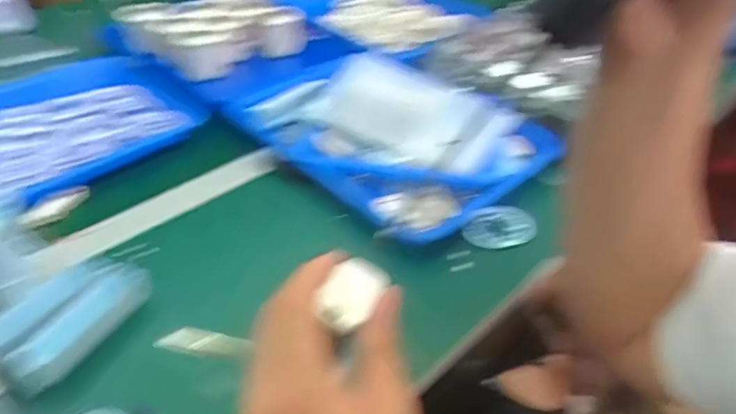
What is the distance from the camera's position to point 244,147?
2.113 feet

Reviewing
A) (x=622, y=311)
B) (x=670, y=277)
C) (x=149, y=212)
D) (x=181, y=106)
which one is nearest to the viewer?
(x=670, y=277)

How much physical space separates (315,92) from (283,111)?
4.7 centimetres

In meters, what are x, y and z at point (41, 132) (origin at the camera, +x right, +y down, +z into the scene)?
(-0.398, -0.091, 0.657)

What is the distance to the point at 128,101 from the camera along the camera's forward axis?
71.4 centimetres

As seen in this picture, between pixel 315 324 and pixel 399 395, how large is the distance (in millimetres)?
55

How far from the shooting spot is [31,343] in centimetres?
39.8

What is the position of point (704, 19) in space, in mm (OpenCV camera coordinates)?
(158, -88, 252)

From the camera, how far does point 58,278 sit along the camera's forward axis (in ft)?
1.50

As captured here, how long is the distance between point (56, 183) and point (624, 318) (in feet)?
1.98

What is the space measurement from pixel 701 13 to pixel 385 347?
0.22m

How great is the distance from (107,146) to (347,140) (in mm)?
289

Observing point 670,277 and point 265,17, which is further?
point 265,17

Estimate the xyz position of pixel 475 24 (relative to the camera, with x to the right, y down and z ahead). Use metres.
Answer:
(0.174, -0.295, 0.872)

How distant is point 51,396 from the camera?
428mm

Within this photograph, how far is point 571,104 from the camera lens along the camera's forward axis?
65.5 cm

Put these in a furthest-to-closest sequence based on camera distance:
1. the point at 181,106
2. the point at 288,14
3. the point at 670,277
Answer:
the point at 288,14
the point at 181,106
the point at 670,277

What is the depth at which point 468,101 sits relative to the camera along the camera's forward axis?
2.153 feet

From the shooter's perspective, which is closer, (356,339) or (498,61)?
(356,339)

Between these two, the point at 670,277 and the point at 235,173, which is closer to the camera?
the point at 670,277

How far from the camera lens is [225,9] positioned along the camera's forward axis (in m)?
0.86

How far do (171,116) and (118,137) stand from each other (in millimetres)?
71

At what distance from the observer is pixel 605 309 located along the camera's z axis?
0.51 metres
